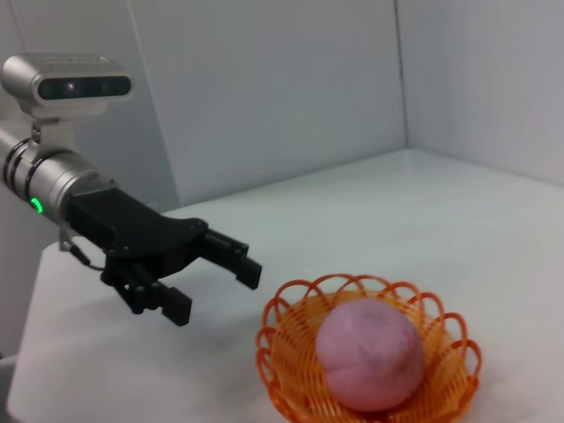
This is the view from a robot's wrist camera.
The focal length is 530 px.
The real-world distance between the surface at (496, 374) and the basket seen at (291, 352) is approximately 13 cm.
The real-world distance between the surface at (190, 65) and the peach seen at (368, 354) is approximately 57 cm.
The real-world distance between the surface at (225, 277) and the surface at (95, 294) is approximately 14 cm.
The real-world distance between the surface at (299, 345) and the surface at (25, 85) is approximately 28 cm.
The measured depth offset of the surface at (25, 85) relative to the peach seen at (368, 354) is 10 cm.
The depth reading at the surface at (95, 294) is 56 cm.
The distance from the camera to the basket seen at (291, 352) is 36 cm.
